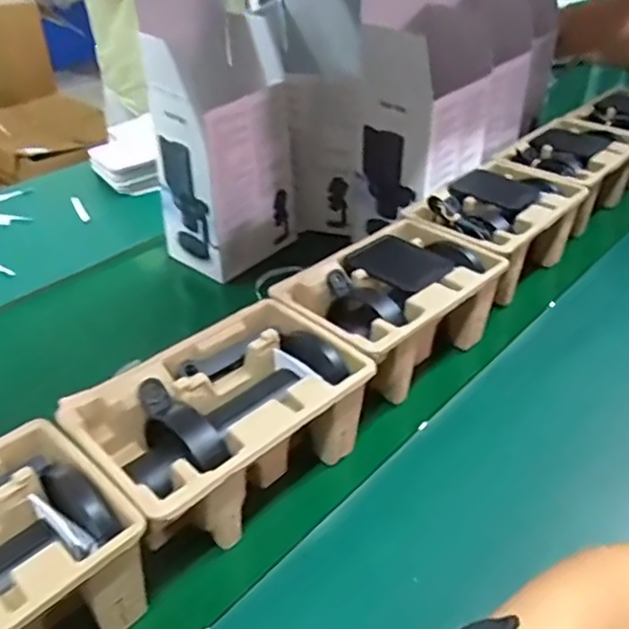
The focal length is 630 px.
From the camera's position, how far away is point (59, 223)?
0.97 m

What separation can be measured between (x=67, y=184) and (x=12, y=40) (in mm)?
1203

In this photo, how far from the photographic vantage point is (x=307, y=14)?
0.91 meters

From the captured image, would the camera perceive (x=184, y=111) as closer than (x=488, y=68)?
Yes

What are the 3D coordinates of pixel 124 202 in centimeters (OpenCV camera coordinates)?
(-30.8, -18.2, 102.4)

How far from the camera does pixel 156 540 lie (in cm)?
51.0

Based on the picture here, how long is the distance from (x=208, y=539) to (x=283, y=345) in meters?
0.18

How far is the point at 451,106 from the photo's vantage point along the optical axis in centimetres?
82.7

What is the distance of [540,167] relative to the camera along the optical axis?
884 mm

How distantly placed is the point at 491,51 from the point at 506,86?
2.98 inches

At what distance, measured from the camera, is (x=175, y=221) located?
0.85 metres

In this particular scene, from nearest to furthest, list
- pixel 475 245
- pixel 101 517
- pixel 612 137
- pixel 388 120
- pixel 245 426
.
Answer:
pixel 101 517, pixel 245 426, pixel 475 245, pixel 388 120, pixel 612 137

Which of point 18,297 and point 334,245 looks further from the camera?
point 334,245

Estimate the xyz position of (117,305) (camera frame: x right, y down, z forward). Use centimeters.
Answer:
(-28.7, -1.2, 92.3)

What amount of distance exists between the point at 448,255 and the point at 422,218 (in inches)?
3.31

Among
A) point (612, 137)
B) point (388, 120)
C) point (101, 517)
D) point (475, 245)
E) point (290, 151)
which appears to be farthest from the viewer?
point (612, 137)

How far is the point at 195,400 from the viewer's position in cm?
54.1

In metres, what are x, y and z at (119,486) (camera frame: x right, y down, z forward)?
(-0.135, 0.119, 0.439)

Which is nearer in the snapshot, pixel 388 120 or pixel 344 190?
pixel 388 120

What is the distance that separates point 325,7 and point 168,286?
0.45 meters

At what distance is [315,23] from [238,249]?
0.35 meters

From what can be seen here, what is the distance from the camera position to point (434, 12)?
2.864 feet

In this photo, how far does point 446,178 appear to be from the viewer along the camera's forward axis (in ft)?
2.77
